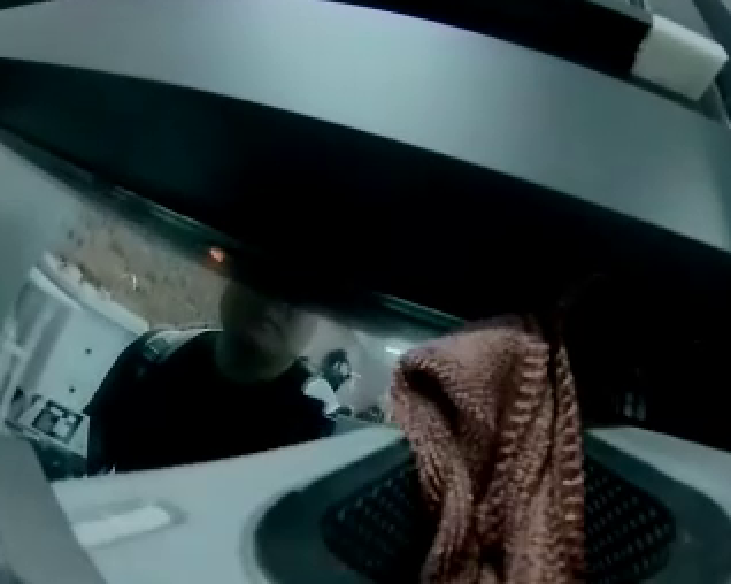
- Straight-line distance, the reddish-brown knitted cloth @ (493, 516) to point (454, 550), in inches? Return JSON.
- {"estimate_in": 0.5}
- Let me know the depth of point (476, 456). Use inches. Return JSON.
- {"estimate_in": 3.1}
- Which is nearer to the camera, would you say: point (497, 325) or point (722, 516)? Return JSON.
- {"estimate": "point (722, 516)"}
- distance point (476, 456) and point (722, 516)
Use inches. Return JSON.
- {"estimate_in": 2.2}
- Tell me the distance between point (391, 58) and point (437, 74). Use inches. Return JSON.
- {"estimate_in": 0.6}
